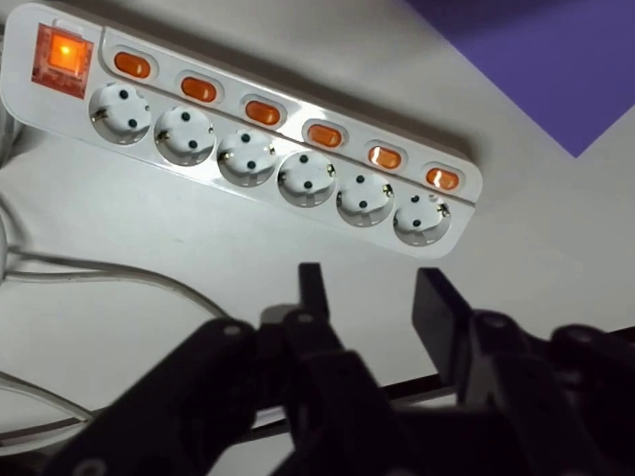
1. depth of the point at (472, 437)
Answer in centimetres.
9.1 cm
2. depth of the long white power strip at (279, 140)
Answer in centimetres.
32.0 cm
3. depth of the large switch at (62, 56)
Answer in centimetres.
29.1 cm
4. depth of the point at (199, 245)
Answer in centimetres.
38.8 cm
